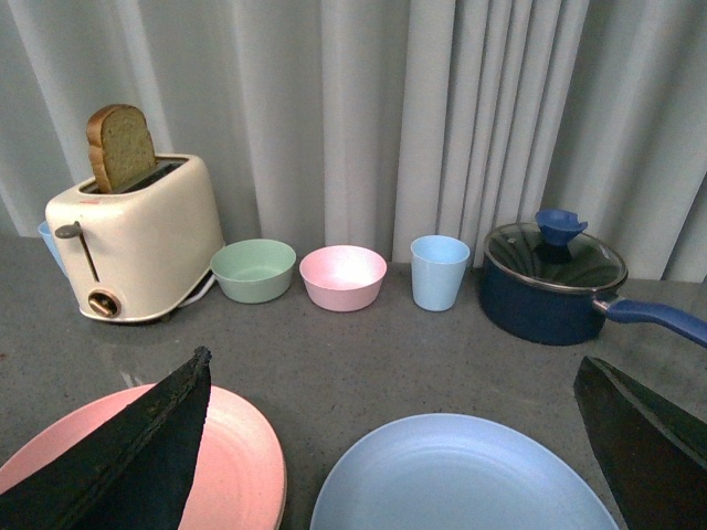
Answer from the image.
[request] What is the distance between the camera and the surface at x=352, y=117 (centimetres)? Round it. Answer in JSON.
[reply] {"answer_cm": 57}
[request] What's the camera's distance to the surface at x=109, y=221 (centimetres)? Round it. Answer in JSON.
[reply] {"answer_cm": 47}
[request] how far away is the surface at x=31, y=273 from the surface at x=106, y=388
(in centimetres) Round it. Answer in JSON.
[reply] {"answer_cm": 32}
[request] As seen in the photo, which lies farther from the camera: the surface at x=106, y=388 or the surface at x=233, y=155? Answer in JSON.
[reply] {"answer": "surface at x=233, y=155"}
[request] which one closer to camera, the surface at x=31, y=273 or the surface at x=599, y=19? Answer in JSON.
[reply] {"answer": "surface at x=599, y=19"}
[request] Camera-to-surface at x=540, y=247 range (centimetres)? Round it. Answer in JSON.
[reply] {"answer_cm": 55}
